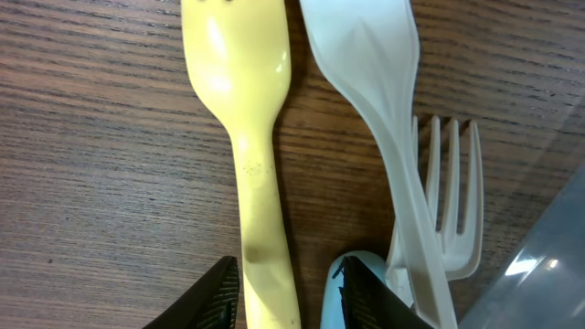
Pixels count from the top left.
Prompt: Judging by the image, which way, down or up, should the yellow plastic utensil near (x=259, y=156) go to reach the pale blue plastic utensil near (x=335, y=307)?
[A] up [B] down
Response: [B] down

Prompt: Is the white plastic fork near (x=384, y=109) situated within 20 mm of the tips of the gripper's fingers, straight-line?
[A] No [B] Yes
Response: [A] No

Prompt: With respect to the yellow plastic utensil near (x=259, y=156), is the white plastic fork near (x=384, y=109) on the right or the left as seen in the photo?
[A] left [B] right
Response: [B] right

